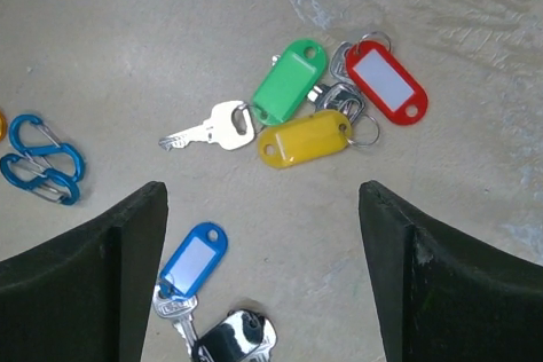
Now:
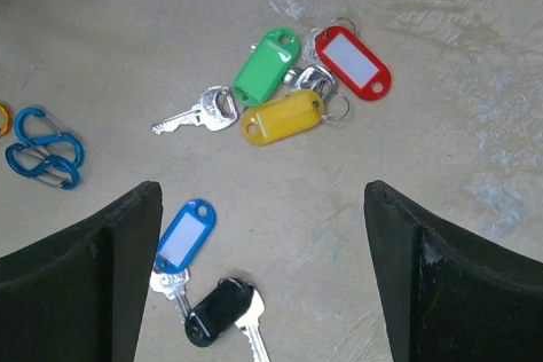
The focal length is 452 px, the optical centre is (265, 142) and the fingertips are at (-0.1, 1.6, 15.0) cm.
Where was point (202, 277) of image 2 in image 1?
[210, 306]
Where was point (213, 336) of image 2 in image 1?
out of view
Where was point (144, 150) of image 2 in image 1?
[151, 166]
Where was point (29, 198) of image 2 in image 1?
[25, 212]
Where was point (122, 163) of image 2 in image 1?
[125, 179]
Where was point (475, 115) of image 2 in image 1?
[519, 147]
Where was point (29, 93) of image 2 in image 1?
[24, 97]
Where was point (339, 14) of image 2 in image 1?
[373, 26]
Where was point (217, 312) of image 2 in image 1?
[225, 342]
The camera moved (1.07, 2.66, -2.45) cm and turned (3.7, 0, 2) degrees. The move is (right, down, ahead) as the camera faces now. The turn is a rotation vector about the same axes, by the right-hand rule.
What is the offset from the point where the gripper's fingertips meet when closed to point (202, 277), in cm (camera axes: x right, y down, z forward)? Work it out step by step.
In image 1: (210, 306)
Lens distortion: small
With the camera's turn undone = (210, 306) rotated by (-3.7, 0, -2) degrees = (215, 342)
Disparity in y = 342 - 277 = 65 px
Pixels from centre = 342 - 142 = 200 px
Depth = (focal length * move down - pixels from centre * move ahead) / disparity = (452 * 2.66 - 200 * (-2.45)) / 65 = (1202.32 - (-490)) / 65 = 1692.32 / 65 = 26.0 cm
Right of the camera = (x - centre x) * depth / focal length = (202 - 265) * 26.0 / 452 = -3.6 cm
Down from the camera = (y - centre y) * depth / focal length = (277 - 142) * 26.0 / 452 = 7.8 cm
From the fingertips = (right, down, depth) - fingertips = (-3.6, 7.8, 26.0) - (-0.1, 1.6, 15.0) = (-3.5, 6.2, 11.0) cm
Would the fingertips close on that exact spot? no
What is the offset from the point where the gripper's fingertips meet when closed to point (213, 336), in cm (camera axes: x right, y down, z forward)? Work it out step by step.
In image 1: out of view, so can't triangulate
Depth by eye: about 25.5 cm
Right of the camera = (x - centre x) * depth / focal length = (213 - 265) * 25.5 / 452 = -2.9 cm
Down from the camera = (y - centre y) * depth / focal length = (336 - 142) * 25.5 / 452 = 10.9 cm
From the fingertips = (right, down, depth) - fingertips = (-2.9, 10.9, 25.5) - (-0.1, 1.6, 15.0) = (-2.8, 9.3, 10.5) cm
Would the fingertips close on that exact spot? no
